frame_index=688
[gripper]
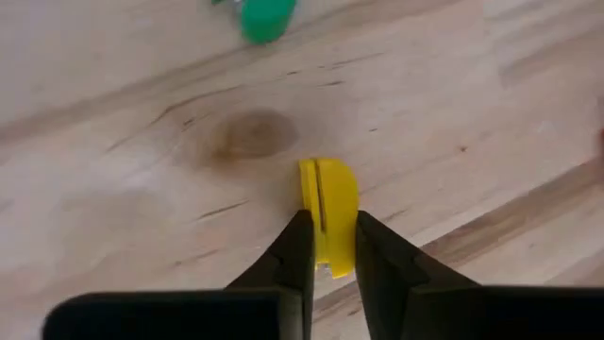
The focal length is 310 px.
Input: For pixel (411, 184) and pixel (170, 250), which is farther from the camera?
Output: Looks like pixel (411, 184).
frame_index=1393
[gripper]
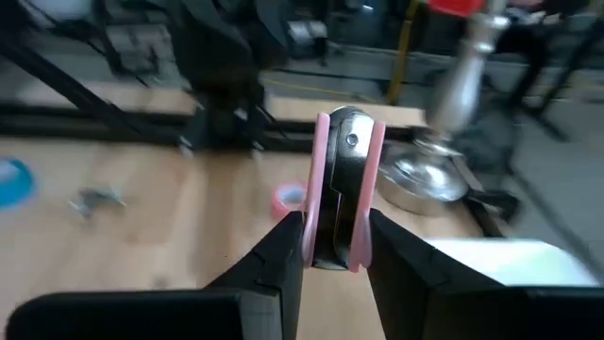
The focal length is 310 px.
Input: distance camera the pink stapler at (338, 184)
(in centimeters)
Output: Maybe 10.5 centimeters.
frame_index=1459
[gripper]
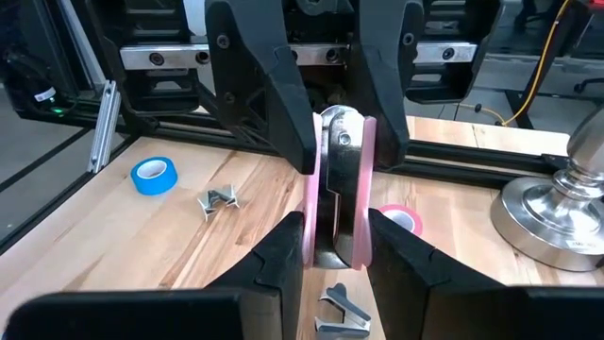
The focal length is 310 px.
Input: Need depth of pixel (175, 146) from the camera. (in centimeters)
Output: It's 55.1 centimeters away.
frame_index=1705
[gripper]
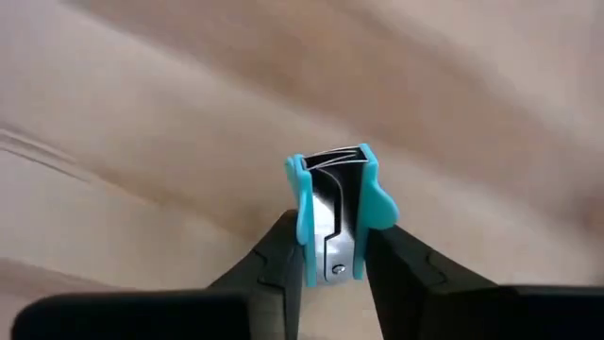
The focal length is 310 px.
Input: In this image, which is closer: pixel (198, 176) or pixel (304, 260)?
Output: That would be pixel (304, 260).
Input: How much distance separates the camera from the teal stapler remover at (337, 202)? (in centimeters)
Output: It's 9.7 centimeters away.
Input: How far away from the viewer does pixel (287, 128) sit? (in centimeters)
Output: 12.2 centimeters, roughly.
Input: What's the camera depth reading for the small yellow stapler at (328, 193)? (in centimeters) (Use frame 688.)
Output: Somewhere near 10.2 centimeters.
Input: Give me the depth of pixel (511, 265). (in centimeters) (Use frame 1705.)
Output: Estimated at 15.3 centimeters.
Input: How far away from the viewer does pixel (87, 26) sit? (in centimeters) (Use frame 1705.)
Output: Maybe 10.4 centimeters.
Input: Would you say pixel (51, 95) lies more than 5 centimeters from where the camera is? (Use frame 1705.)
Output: yep
